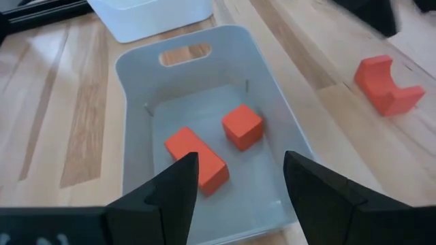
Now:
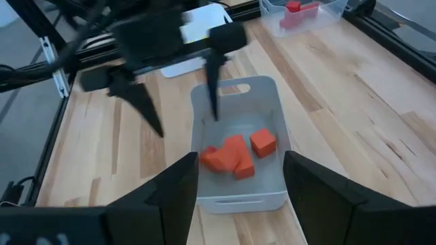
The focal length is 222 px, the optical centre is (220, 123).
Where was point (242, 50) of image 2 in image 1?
[224, 4]
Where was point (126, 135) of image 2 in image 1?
[52, 123]
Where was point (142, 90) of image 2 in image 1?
moved
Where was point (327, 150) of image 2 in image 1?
[345, 146]
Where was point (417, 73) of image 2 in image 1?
out of view
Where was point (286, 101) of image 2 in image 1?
[283, 73]
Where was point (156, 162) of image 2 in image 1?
[88, 162]
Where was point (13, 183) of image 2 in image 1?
out of view
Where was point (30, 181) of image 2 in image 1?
out of view
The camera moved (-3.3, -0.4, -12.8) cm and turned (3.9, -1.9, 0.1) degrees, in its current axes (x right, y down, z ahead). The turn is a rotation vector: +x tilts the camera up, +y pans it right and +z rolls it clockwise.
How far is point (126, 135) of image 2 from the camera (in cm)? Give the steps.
Same point in image 1: (52, 123)
Lens distortion: small
Corrected for the turn = (52, 123) rotated by (-3.9, 1.9, -0.1) degrees = (63, 138)
Shift in x = 63 - 126 = -63 px
Pixels from centre = 63 - 220 = -157 px
Depth = (focal length * move right - pixels from centre * move ahead) / shift = (222 * (-3.3) - (-157) * (-12.8)) / (-63) = (-732.6 - 2009.6) / (-63) = -2742.2 / (-63) = 43.5 cm
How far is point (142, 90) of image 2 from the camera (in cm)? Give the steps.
Same point in image 1: it moved, so can't triangulate
Depth by eye ~ 24.1 cm
